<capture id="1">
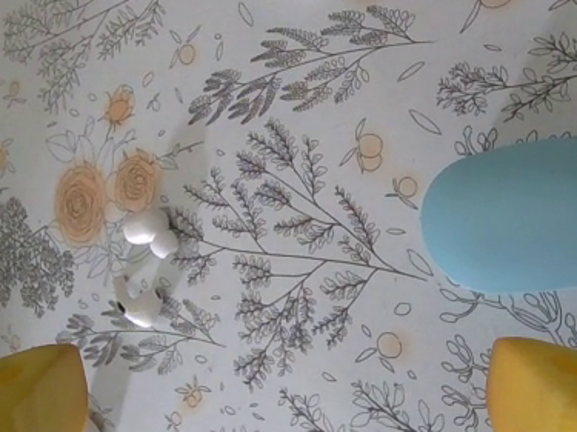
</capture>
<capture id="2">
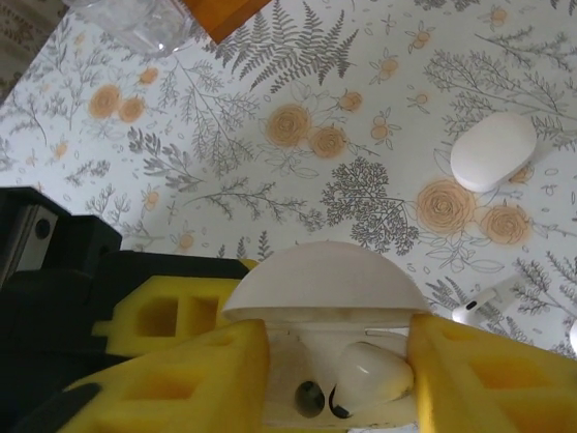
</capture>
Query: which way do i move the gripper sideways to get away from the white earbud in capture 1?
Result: right
